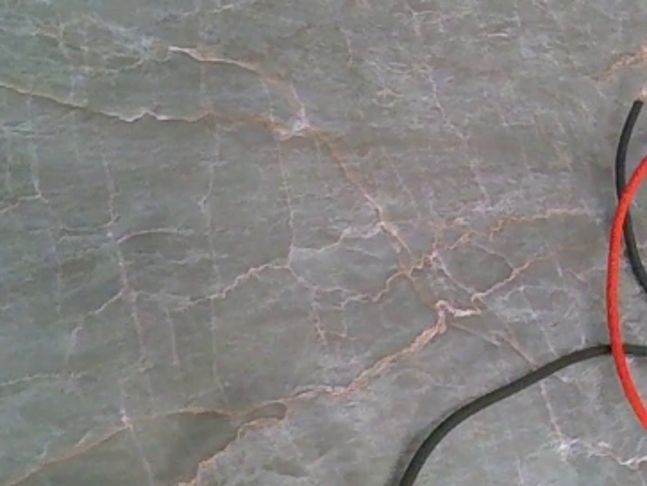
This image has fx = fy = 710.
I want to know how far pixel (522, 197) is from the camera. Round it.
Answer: 0.22 metres
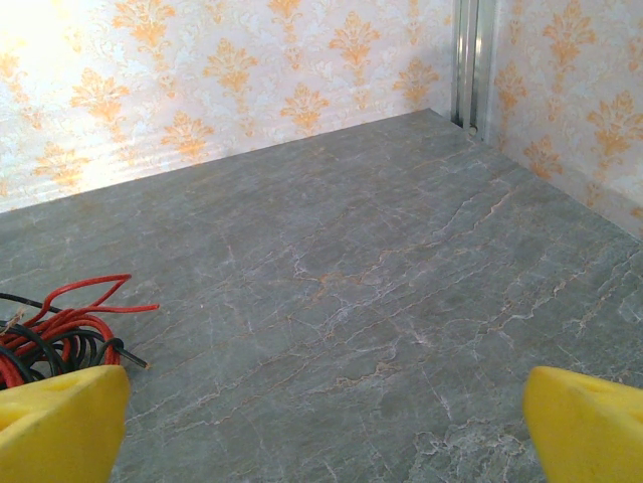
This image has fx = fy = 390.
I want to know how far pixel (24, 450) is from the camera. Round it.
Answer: 0.06 metres
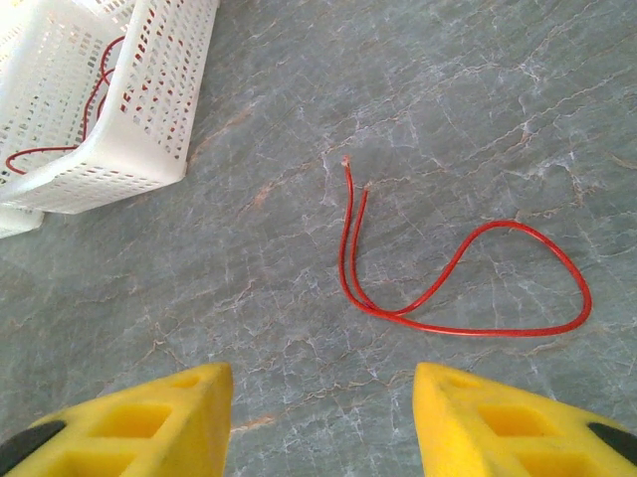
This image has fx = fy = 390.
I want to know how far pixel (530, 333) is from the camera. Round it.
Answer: 0.19 metres
